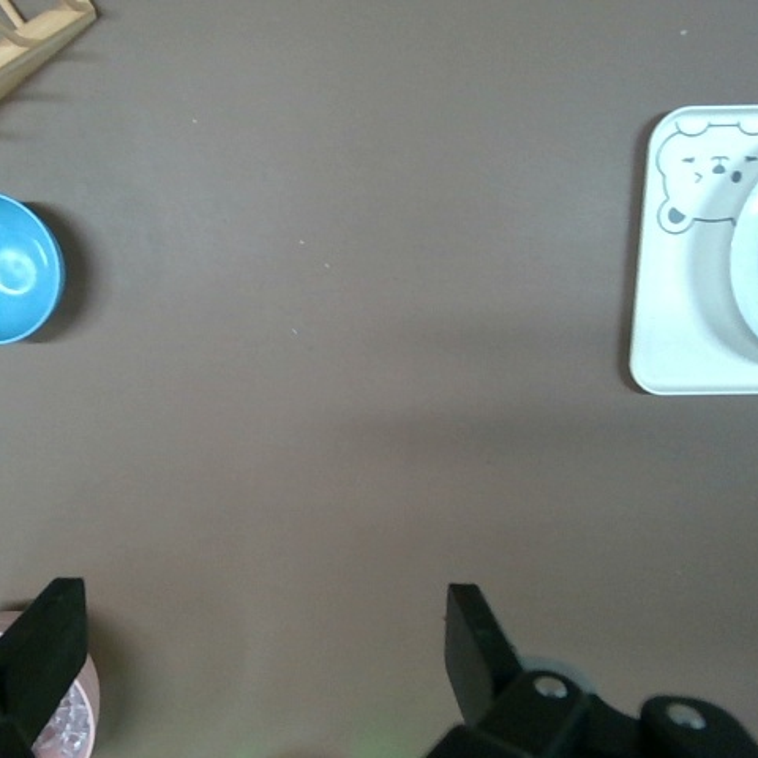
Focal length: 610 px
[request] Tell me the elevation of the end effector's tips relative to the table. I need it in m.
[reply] ~0.454 m
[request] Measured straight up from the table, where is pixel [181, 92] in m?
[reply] ~0.000 m
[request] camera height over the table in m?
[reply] ~0.605 m
